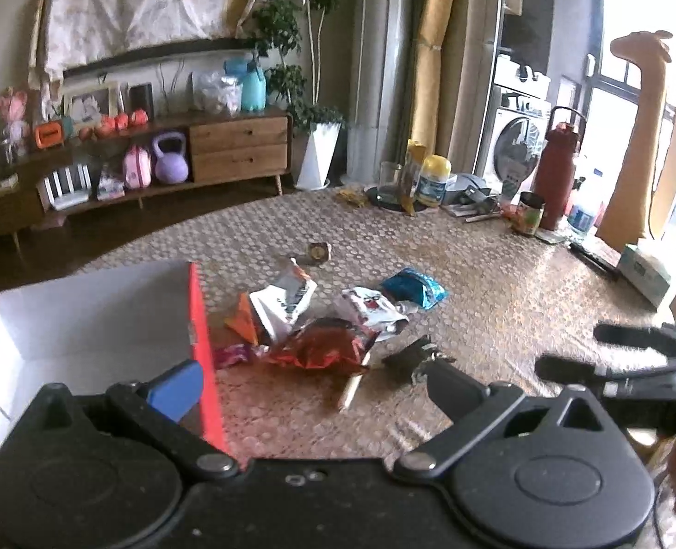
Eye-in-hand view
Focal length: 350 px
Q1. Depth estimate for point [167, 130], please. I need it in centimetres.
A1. Point [167, 130] sits about 142.7 cm away.

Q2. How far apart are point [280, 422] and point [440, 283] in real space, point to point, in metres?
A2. Somewhere around 0.323 m.

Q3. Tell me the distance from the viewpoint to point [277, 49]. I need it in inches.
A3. Its depth is about 60.0 in.

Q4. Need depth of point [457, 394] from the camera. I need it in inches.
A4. Roughly 4.2 in from the viewpoint.

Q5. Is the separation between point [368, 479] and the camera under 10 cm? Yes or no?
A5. Yes

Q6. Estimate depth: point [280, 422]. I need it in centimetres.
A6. The depth is 30.9 cm.

